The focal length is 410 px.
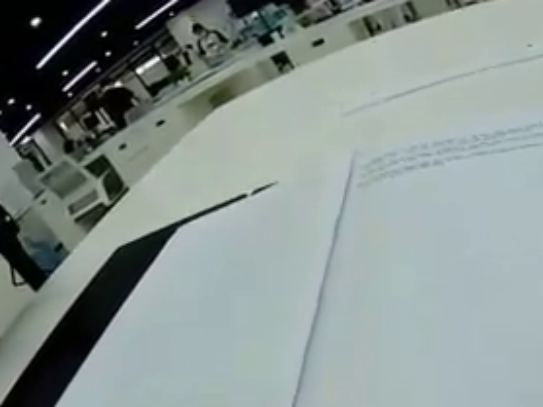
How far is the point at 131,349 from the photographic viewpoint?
228 mm

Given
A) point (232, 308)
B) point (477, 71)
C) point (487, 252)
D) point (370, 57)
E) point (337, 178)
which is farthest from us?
point (370, 57)

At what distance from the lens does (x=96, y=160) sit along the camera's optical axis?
3.090 meters

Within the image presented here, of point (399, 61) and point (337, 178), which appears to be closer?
point (337, 178)

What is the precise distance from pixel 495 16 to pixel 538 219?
2.175 feet

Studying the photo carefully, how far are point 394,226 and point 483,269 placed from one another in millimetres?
60

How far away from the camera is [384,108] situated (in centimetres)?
40.0

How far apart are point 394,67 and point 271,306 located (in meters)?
0.467

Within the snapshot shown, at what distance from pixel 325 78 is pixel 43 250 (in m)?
3.727

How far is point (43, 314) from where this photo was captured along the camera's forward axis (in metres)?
0.407

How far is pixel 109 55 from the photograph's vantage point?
565.6 cm

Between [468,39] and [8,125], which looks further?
[8,125]

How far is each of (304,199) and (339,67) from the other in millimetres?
548

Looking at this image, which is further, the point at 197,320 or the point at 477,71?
the point at 477,71

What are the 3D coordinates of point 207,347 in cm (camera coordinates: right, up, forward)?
(-3.1, -6.9, 18.8)

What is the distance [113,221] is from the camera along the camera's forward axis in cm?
59.8

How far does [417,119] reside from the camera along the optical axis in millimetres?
329

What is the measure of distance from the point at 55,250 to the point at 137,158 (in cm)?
166.0

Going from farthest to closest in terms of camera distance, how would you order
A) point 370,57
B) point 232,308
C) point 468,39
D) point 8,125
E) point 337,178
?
point 8,125, point 370,57, point 468,39, point 337,178, point 232,308

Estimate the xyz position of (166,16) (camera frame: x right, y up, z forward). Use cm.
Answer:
(-149.6, 302.7, 588.7)

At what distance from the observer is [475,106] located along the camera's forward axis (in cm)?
30.0

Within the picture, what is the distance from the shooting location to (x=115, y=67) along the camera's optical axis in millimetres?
5682

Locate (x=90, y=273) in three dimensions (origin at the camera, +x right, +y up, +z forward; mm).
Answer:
(-206, -74, 433)
